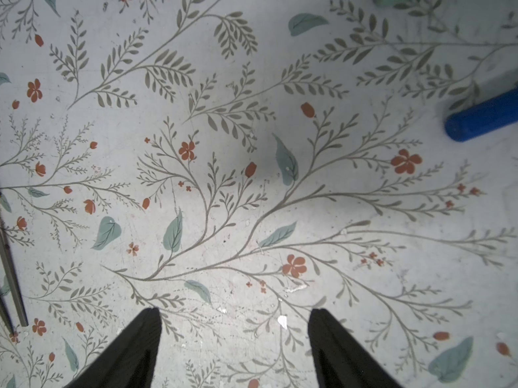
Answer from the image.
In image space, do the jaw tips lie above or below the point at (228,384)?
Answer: above
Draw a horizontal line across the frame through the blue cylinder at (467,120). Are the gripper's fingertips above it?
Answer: no
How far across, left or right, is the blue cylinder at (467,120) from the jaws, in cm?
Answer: 12.0 to the right
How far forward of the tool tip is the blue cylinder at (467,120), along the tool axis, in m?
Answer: 0.058
